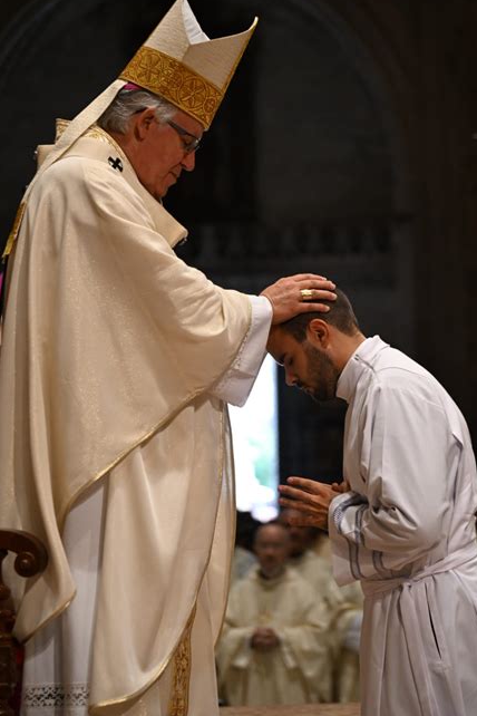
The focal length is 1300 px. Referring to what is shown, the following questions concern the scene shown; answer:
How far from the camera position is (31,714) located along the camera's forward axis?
3261 millimetres

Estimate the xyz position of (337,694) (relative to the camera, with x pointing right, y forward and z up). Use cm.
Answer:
(64, 842, -217)

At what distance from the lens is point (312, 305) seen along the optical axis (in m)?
3.59

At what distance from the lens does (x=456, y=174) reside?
13386mm

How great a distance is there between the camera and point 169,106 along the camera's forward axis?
373cm

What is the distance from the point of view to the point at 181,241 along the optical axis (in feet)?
12.7

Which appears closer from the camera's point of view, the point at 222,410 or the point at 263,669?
the point at 222,410

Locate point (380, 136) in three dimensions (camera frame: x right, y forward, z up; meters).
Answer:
(1.58, 14.45, 2.46)

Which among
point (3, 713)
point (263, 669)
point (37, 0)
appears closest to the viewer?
point (3, 713)

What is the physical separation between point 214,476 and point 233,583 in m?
5.79

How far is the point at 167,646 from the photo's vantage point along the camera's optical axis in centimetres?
330

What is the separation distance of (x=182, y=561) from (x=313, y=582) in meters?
5.65

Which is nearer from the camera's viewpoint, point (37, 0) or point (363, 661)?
point (363, 661)

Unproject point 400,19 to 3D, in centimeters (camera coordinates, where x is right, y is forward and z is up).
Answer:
(171, 1365, 356)

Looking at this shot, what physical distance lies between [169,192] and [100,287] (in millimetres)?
11644

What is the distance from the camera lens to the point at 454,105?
13489mm

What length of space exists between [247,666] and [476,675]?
5.18 m

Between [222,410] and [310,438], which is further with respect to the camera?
[310,438]

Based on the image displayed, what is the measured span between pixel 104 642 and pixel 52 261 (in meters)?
1.01

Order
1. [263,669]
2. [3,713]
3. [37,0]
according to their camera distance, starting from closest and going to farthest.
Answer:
1. [3,713]
2. [263,669]
3. [37,0]

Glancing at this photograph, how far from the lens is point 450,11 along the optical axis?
1354 centimetres

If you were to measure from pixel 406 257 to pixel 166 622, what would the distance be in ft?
35.4

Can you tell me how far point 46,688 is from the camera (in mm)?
3278
